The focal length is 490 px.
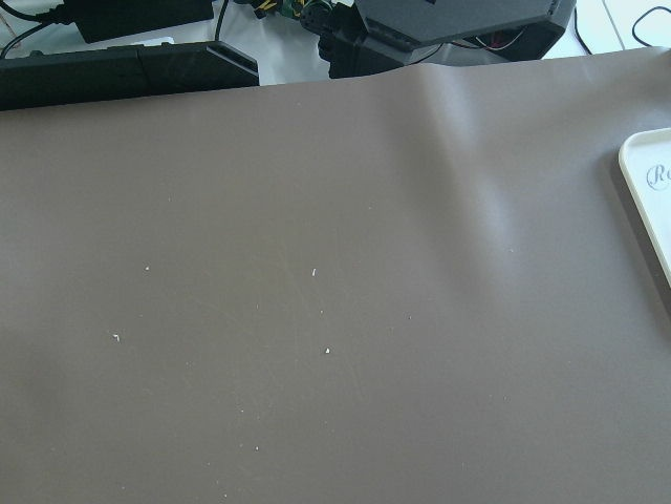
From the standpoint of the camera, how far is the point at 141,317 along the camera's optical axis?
0.42m

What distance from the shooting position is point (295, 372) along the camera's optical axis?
41.6cm

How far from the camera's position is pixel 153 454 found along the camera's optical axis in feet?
1.27

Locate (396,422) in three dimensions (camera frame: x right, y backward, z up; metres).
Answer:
(0.051, -0.411, -0.141)

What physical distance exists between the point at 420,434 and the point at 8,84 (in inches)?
18.82

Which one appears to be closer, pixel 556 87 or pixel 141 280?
pixel 141 280

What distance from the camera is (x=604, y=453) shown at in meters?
0.42

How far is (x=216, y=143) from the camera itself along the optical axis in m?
0.47

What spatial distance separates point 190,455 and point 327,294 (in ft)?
0.56

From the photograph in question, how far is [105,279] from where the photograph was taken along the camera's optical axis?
1.391ft

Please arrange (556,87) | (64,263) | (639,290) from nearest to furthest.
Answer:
(64,263) → (639,290) → (556,87)

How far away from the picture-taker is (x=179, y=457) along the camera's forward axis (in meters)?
0.39

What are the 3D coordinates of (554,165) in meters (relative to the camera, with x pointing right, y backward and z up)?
(0.224, -0.502, 0.092)

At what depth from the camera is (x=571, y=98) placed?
1.736 feet

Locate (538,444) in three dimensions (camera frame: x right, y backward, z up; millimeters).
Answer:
(173, -417, -162)

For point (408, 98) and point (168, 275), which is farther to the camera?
point (408, 98)

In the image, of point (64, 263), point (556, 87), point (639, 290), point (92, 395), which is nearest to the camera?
point (92, 395)

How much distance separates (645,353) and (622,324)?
32 mm

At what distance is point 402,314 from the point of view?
440mm

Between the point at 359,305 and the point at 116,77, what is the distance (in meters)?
0.31

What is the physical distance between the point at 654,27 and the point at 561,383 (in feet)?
1.92

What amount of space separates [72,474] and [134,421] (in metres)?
0.06
